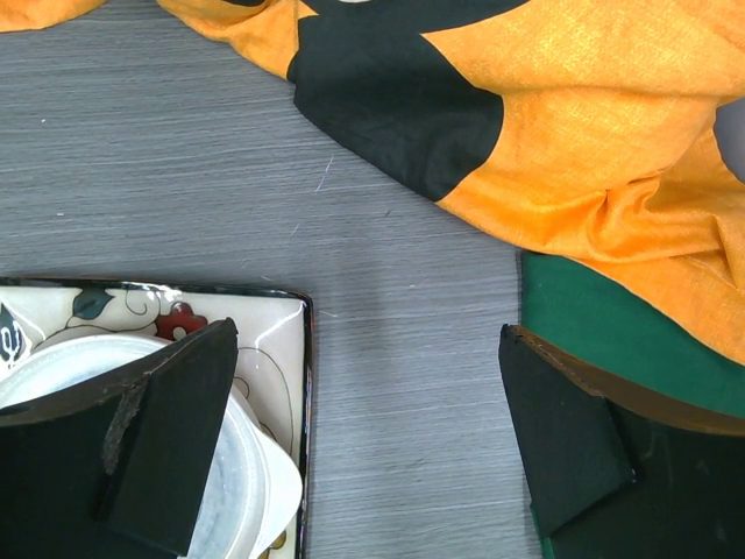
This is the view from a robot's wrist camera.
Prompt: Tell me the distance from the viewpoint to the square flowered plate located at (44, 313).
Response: Roughly 28.5 cm from the viewpoint.

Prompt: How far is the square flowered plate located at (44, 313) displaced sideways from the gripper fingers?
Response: From here, 20.5 cm left.

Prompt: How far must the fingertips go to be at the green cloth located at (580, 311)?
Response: 20.1 cm.

